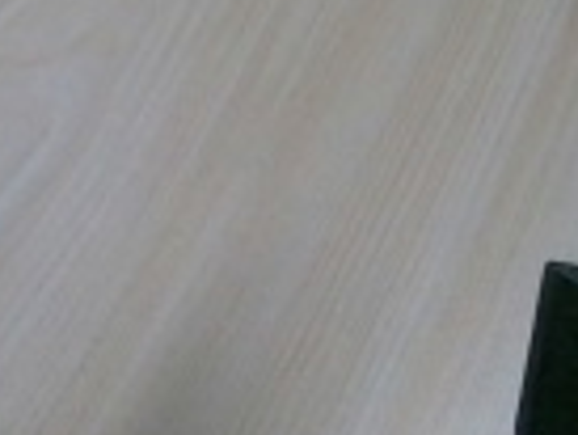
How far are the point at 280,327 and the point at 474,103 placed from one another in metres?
0.083

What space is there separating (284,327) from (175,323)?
0.076 ft

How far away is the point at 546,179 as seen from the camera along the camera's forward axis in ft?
0.765

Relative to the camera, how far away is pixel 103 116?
21.0 cm

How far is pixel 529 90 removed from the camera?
0.813 feet

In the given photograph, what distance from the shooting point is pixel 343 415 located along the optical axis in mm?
187

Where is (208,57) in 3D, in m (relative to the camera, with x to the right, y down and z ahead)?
(-0.020, -0.039, 0.228)

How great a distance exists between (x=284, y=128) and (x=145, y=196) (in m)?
0.039

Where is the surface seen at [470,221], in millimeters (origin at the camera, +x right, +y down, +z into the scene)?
(39, 1, 221)

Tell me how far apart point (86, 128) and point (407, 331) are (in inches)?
3.27

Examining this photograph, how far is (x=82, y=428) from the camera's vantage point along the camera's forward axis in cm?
17.0

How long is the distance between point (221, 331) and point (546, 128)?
0.334 feet

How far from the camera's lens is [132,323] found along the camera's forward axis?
185 mm

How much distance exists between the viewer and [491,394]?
19.9 centimetres

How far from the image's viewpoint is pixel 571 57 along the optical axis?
0.258 metres

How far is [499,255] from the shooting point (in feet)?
0.715

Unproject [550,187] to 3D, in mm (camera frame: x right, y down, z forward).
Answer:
(59, -7, 232)

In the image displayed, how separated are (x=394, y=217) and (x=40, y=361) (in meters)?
0.087
